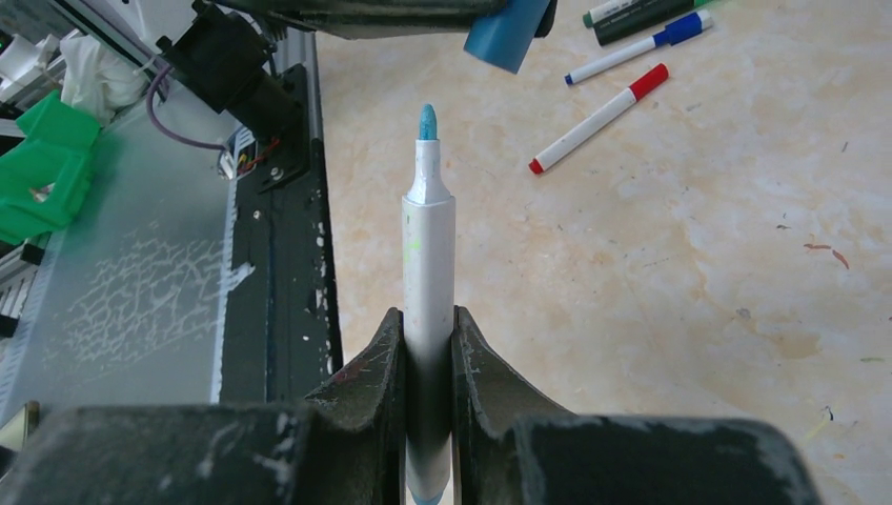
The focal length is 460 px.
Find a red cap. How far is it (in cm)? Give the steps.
Location: (654, 78)
Opposite edges: (634, 93), (666, 68)
Span in pixels = sqrt((666 - 634)^2 + (93 - 68)^2) = 41 px
True span ≈ 3.0 cm
Depth = focal length * true span / span in pixels = 460 * 3.0 / 41 = 33.7 cm
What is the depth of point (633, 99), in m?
0.339
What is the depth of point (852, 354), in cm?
22.1
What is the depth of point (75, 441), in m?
0.033
